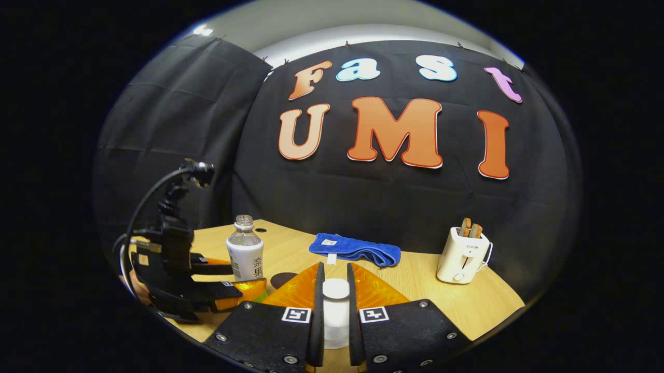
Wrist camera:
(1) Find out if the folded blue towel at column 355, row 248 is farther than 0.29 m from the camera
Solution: yes
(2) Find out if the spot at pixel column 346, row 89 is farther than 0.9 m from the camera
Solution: no
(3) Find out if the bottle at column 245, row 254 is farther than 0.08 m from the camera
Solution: yes
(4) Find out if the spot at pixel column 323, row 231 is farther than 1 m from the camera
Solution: no
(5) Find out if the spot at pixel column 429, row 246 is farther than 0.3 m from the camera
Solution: yes
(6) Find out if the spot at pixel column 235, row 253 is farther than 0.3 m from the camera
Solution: no
